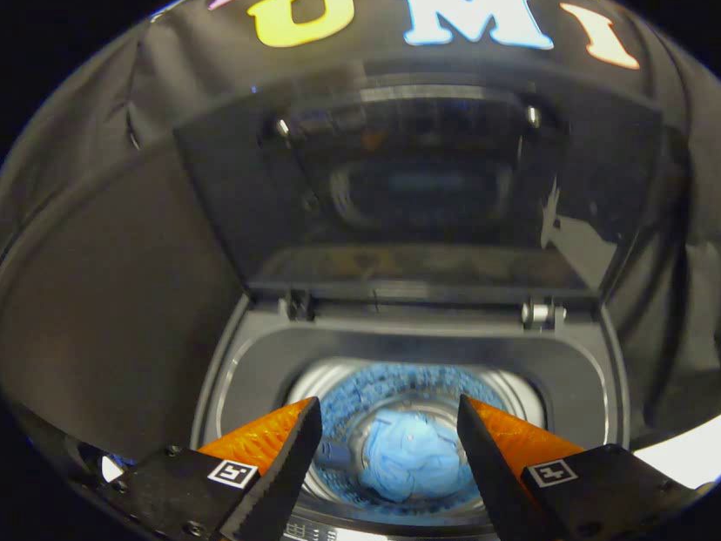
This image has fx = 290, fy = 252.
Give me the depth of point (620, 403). Close to 5.0 in.
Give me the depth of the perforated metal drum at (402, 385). Close to 10.6 in.
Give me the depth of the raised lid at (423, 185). Close to 7.3 in.
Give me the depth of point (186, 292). Close to 10.3 in.
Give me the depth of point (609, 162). Close to 4.8 in.
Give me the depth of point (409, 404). Close to 10.0 in.
